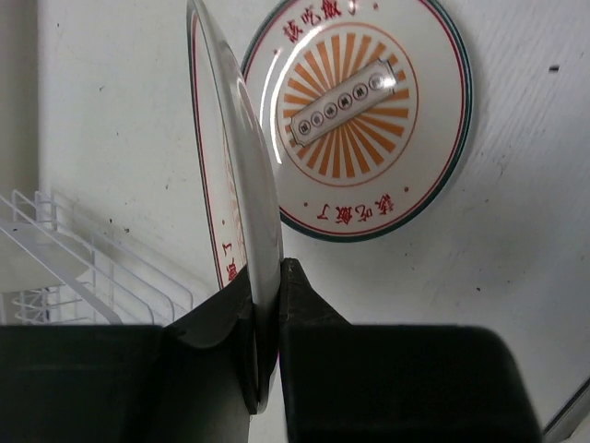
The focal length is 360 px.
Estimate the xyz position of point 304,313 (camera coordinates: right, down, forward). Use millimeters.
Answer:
(4, 21, 87)

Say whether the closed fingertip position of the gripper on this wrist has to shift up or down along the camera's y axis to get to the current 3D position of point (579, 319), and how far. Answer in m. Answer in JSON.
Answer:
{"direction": "down", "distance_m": 0.038}

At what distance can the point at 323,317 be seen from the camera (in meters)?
0.083

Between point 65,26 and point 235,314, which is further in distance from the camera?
point 65,26

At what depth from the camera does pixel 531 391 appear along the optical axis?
0.228m

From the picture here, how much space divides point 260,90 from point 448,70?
5.66 inches

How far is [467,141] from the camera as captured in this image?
22.1 centimetres

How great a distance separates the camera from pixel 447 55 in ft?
0.681

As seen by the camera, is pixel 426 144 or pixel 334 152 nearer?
pixel 426 144

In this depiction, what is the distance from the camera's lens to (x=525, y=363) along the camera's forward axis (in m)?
0.227

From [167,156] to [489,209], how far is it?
31.0cm

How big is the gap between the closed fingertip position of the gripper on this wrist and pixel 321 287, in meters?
0.164

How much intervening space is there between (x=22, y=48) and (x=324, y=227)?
1.767ft

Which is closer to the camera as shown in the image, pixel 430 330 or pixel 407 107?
pixel 430 330

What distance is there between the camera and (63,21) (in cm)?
45.4

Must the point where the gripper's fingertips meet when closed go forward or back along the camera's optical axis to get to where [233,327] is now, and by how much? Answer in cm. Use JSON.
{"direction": "back", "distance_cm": 7.2}

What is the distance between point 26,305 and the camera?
0.690m

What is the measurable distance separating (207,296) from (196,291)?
1.7cm

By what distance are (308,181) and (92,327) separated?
261 millimetres

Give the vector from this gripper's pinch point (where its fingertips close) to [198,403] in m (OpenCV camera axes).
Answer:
(-0.008, 0.011, -0.094)

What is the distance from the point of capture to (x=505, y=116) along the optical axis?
8.17 inches

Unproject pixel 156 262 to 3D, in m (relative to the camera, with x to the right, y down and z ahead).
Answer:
(-0.160, 0.045, 0.438)

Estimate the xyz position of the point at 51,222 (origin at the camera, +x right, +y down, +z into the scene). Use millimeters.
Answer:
(-383, -4, 579)

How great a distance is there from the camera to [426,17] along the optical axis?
212 millimetres

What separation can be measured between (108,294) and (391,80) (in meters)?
0.481

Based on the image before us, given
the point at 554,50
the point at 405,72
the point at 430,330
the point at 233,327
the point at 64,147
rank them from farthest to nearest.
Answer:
the point at 64,147, the point at 405,72, the point at 554,50, the point at 233,327, the point at 430,330

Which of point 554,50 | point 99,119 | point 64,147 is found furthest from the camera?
point 64,147
